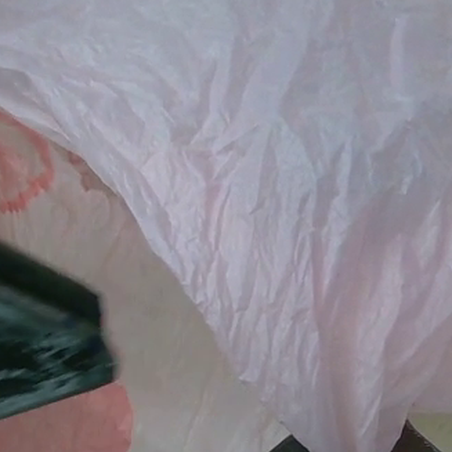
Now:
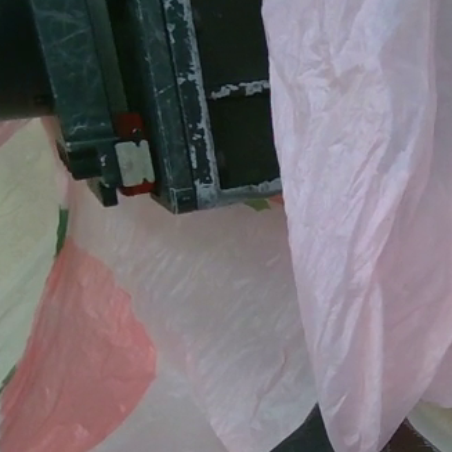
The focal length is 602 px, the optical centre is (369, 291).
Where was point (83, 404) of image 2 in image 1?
out of view
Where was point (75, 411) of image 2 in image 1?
out of view
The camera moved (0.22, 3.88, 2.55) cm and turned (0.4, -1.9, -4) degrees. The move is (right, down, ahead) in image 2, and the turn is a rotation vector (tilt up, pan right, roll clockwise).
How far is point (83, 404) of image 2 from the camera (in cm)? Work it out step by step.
In image 1: out of view, so can't triangulate
Estimated depth ≈ 28.1 cm
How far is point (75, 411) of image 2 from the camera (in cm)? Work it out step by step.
In image 1: out of view, so can't triangulate
Estimated depth ≈ 28.2 cm
